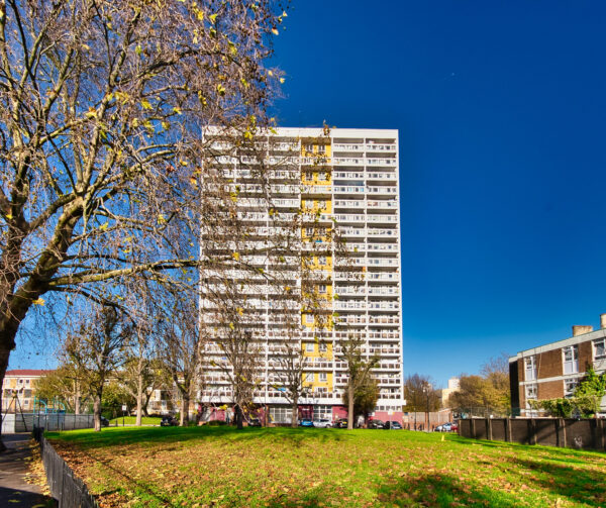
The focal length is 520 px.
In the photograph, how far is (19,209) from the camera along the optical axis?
34.7 ft

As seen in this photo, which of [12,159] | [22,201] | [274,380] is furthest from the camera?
[274,380]

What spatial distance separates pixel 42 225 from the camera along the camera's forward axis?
28.2 feet

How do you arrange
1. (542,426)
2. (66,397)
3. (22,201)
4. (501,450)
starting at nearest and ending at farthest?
(22,201)
(501,450)
(542,426)
(66,397)

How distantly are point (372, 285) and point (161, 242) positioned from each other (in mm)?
71939

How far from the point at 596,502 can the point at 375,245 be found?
2816 inches

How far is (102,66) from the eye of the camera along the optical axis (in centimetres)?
1124

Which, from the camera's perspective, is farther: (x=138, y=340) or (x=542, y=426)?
(x=542, y=426)

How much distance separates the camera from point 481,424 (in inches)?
1131

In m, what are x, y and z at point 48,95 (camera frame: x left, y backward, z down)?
(4.92, -10.11, -3.07)

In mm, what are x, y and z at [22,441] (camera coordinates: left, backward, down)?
(13901, -25891, 9317)

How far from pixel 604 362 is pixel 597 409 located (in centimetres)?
1000

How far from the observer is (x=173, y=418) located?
57469 millimetres

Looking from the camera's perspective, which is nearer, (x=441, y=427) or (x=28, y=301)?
(x=28, y=301)

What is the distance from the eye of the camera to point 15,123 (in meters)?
8.89

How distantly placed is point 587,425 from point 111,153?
21.9 m

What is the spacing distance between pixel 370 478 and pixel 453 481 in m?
1.67

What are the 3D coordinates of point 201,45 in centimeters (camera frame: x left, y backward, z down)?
(175, -898, -358)

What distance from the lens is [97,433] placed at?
2784 cm

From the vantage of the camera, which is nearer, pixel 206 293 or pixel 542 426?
pixel 206 293

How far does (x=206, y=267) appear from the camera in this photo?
33.1 feet

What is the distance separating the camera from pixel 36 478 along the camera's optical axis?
1248 cm

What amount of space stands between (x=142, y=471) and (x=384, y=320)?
67324 millimetres
